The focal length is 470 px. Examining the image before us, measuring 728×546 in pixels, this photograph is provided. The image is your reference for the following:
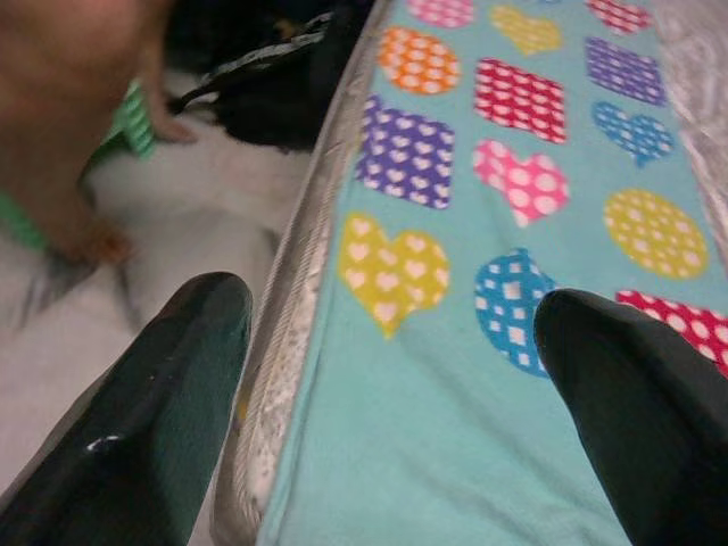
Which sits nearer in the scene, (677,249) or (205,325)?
(205,325)

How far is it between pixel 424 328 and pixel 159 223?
68.2 centimetres

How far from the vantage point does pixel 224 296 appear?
0.09 m

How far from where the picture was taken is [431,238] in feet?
1.60

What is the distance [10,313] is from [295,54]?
2.316ft

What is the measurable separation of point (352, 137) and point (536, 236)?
24.1cm

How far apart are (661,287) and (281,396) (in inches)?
17.33

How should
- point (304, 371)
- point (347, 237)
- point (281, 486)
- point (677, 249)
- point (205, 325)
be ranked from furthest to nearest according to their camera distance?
point (677, 249) > point (347, 237) > point (304, 371) > point (281, 486) > point (205, 325)

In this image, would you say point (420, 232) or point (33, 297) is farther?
point (33, 297)

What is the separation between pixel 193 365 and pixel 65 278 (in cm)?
92.2

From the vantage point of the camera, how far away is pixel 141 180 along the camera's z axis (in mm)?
945

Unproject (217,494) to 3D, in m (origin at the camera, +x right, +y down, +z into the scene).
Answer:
(-0.114, 0.168, 0.350)

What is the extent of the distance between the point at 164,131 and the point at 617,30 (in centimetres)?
90.8

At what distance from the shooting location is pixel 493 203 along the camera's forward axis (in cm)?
53.6

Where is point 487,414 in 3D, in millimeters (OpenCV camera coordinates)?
(102, 120, 392)

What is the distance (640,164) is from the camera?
0.64 meters

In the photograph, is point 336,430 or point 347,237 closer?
point 336,430

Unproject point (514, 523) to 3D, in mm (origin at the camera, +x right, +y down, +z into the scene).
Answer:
(111, 189, 348)

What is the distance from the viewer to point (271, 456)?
347mm

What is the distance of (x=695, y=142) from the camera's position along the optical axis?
2.316 feet

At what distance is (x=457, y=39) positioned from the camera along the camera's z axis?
70.0 centimetres

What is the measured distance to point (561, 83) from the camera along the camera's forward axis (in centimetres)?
70.5

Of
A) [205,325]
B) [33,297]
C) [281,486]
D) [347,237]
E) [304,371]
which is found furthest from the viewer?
[33,297]
